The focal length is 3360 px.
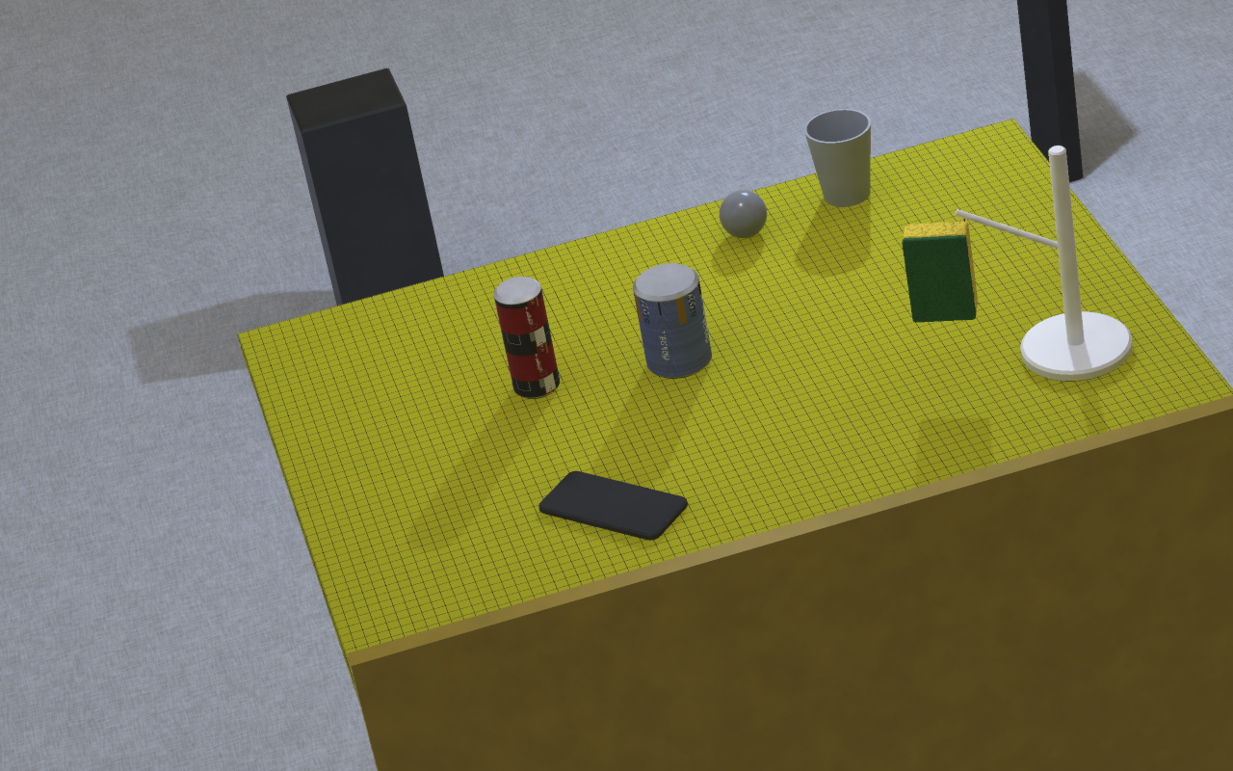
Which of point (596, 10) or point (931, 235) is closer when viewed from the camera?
point (931, 235)

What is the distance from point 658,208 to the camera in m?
5.539

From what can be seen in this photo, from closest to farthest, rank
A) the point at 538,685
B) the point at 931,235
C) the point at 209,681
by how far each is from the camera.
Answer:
1. the point at 538,685
2. the point at 931,235
3. the point at 209,681

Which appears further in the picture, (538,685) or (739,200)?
(739,200)

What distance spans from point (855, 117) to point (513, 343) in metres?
0.553

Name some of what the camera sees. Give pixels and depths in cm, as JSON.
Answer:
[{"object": "cup", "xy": [841, 155], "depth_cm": 394.0}]

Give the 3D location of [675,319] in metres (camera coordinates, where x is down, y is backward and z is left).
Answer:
(-0.073, -3.696, -0.065)

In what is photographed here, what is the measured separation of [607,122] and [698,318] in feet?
6.980

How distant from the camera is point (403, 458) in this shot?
12.136ft

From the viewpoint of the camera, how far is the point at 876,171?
404.8 cm

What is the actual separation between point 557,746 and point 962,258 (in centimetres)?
76.6

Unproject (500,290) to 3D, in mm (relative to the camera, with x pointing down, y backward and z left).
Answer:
(-104, -3700, 128)

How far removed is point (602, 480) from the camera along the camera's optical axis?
11.777 ft

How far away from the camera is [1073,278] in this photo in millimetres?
3601

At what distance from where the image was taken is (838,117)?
13.105 feet

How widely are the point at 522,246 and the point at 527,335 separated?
1.814 meters

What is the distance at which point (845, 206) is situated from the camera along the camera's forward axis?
3.990 meters

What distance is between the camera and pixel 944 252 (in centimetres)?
358.2
